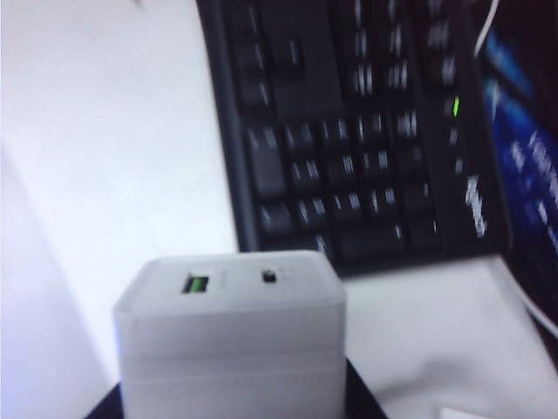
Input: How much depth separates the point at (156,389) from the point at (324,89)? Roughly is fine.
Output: approximately 149 mm
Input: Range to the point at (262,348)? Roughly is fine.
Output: approximately 70 mm
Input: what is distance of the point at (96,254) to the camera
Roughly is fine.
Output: approximately 210 mm
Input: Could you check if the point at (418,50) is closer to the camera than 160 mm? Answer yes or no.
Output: no
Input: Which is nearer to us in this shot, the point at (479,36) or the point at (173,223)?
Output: the point at (173,223)
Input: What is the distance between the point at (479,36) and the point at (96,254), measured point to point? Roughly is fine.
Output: approximately 265 mm
